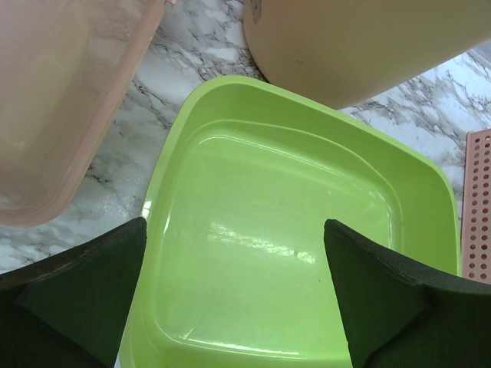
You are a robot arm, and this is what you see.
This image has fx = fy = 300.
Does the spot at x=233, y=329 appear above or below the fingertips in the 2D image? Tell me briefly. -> In the 2D image, the spot at x=233, y=329 is below the fingertips.
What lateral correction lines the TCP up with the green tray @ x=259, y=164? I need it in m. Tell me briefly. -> The side-to-side move that centers the gripper on the green tray @ x=259, y=164 is 0.020 m right.
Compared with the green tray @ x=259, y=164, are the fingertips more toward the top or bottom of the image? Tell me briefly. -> The fingertips are nearer the bottom of the image than the green tray @ x=259, y=164.
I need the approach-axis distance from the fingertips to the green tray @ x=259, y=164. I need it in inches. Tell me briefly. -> The approach depth from the fingertips to the green tray @ x=259, y=164 is about 6.4 in.
